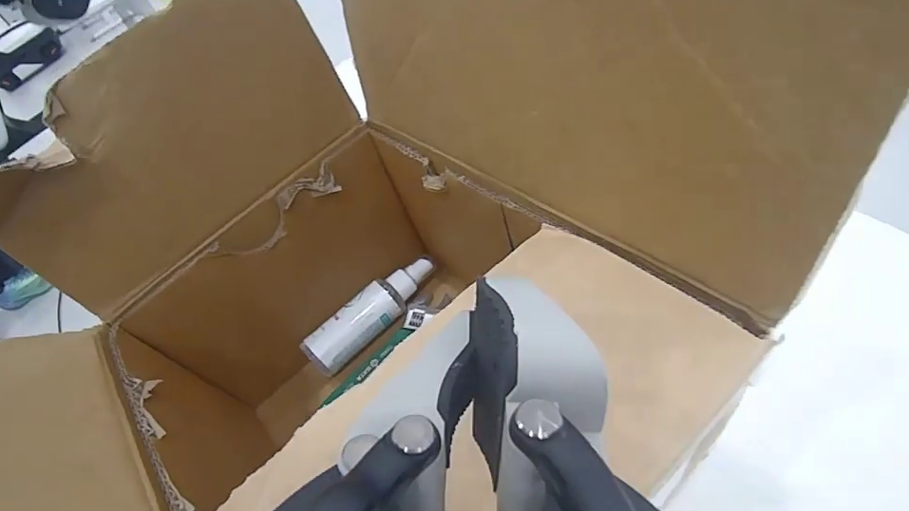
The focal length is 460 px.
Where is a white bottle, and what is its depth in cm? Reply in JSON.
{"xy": [378, 305], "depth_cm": 40.5}
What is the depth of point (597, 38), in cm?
16.7
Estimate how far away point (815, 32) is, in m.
0.116
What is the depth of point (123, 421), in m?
0.238
